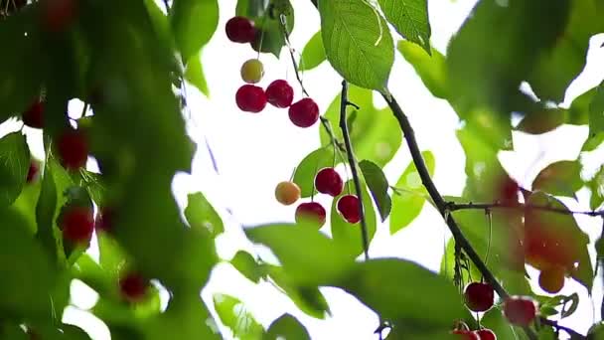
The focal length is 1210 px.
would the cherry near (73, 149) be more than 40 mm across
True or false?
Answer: false
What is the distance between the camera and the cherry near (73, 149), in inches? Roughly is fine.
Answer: 22 in
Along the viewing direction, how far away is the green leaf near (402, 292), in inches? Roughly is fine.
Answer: 23 in
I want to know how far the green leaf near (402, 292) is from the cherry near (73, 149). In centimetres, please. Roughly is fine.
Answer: 17 cm
